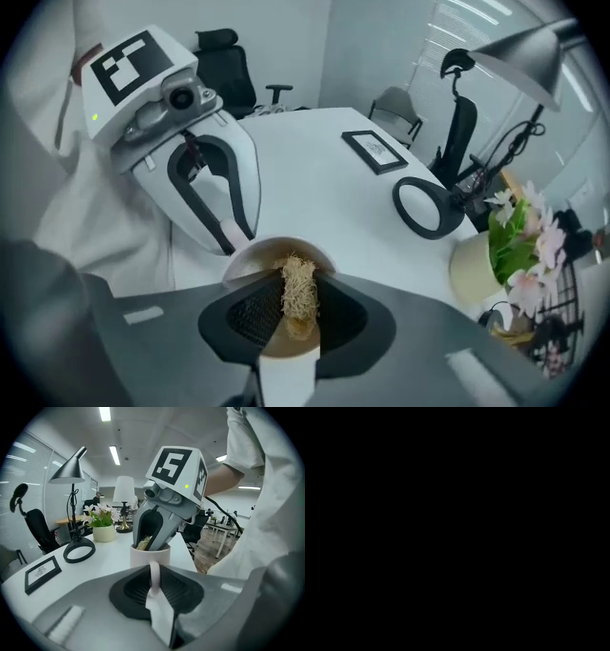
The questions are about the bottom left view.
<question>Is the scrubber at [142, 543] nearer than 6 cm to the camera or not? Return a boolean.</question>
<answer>False</answer>
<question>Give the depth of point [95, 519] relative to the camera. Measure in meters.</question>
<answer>0.282</answer>
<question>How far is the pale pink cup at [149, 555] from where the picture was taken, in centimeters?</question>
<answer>11.9</answer>
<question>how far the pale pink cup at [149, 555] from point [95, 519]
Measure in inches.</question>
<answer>12.8</answer>
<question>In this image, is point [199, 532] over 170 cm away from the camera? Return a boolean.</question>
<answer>False</answer>
